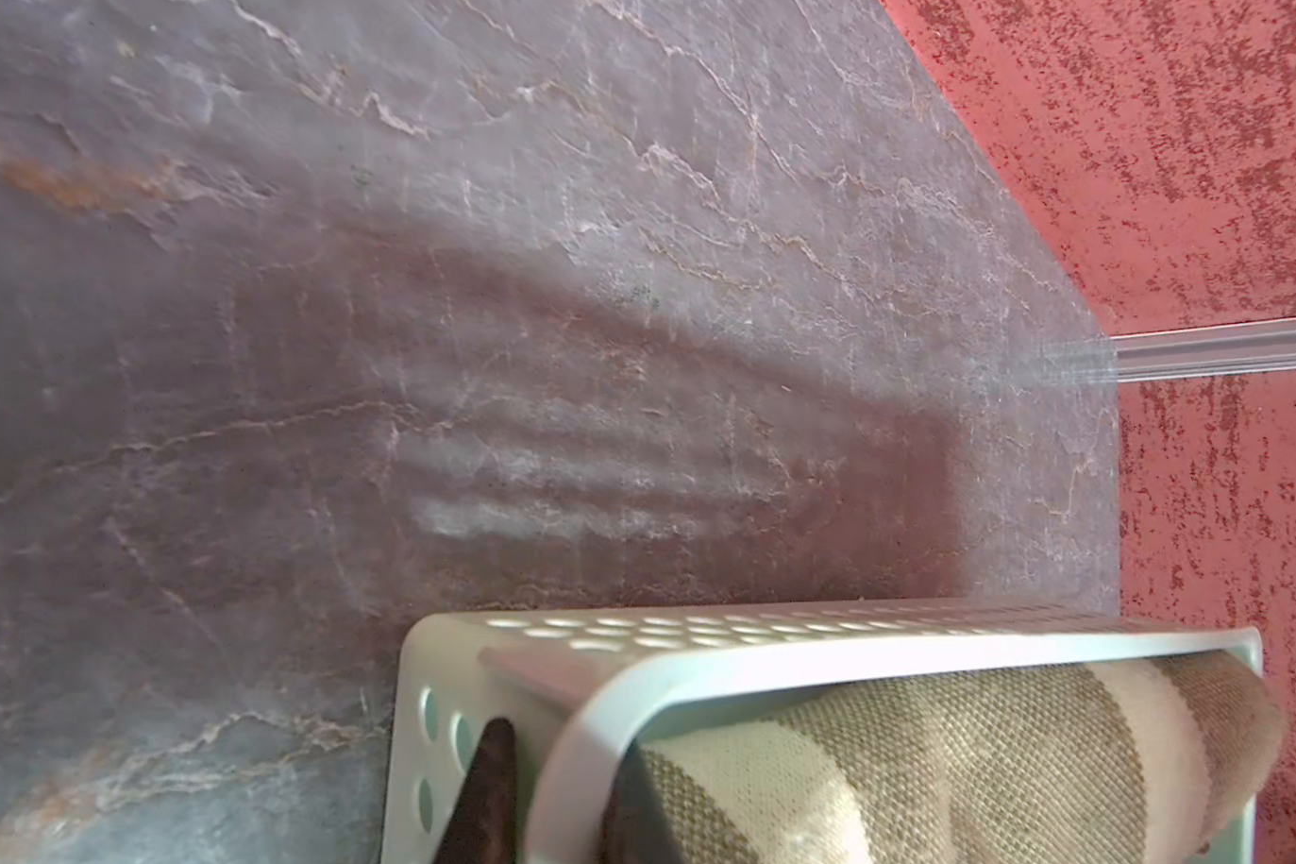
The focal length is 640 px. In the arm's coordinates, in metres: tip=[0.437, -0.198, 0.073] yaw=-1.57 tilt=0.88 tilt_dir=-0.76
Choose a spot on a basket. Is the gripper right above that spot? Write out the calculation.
Basket: pixel (597, 680)
Spot straight below the gripper: (443, 686)
Error right in the picture ≈ -0.003 m
Error up in the picture ≈ 0.012 m
Picture right, in the arm's axes = (cos(yaw), sin(yaw)) = (cos(-1.57), sin(-1.57)) = (0.001, -1.000)
Picture up, in the arm's axes = (-sin(yaw), cos(yaw)) = (1.000, 0.001)
Move = error right × picture right + error up × picture up = -0.003 × (0.001, -1.000) + 0.012 × (1.000, 0.001) = (0.012, 0.003) m
Target = tip + move = (0.437, -0.198) + (0.012, 0.003) = (0.449, -0.195) m
Distance to move = √(0.012² + 0.003²) = 0.012 m
Lined up (within 0.02 m)? 0.012 < 0.02, so yes
